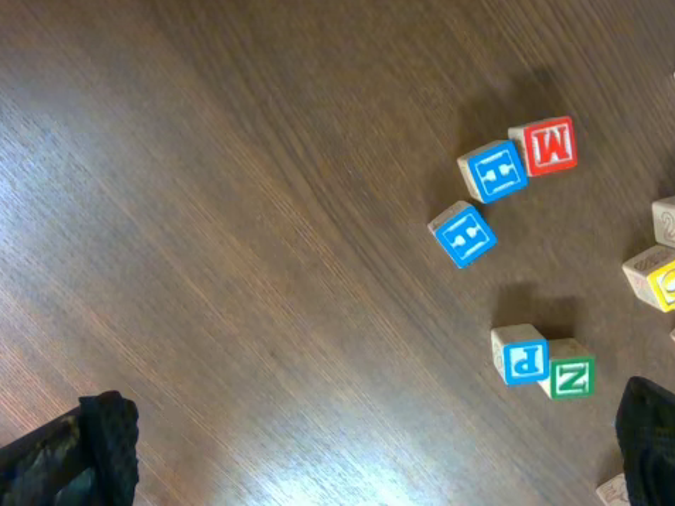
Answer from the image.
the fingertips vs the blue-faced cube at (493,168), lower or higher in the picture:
Lower
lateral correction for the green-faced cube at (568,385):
Right
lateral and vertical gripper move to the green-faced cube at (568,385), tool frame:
14.1 cm right and 14.8 cm down
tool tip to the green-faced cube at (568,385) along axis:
17.1 cm
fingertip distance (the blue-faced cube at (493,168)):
21.8 cm
